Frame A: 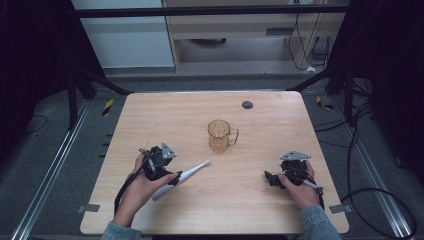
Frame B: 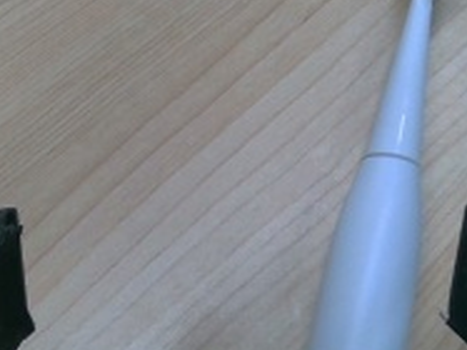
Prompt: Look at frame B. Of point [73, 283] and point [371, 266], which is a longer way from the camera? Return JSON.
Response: {"value": "point [73, 283]"}

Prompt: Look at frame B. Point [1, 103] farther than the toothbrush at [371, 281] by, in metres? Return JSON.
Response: {"value_m": 0.055}

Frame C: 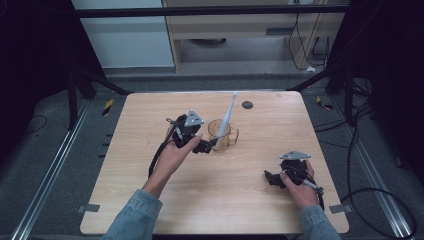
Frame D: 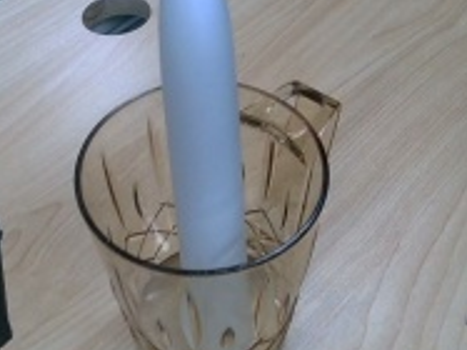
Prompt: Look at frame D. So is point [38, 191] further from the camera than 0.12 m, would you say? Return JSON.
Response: {"value": true}

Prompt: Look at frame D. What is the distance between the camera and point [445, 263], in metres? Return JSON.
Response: {"value_m": 0.259}

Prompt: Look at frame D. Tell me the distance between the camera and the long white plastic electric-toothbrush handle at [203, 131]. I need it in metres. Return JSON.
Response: {"value_m": 0.171}

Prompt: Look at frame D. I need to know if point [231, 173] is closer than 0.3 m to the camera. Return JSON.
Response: {"value": true}

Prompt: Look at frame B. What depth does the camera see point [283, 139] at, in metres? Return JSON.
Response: {"value_m": 0.182}

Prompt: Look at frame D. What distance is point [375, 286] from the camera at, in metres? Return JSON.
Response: {"value_m": 0.251}

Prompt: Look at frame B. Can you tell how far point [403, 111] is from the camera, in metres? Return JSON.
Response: {"value_m": 0.164}

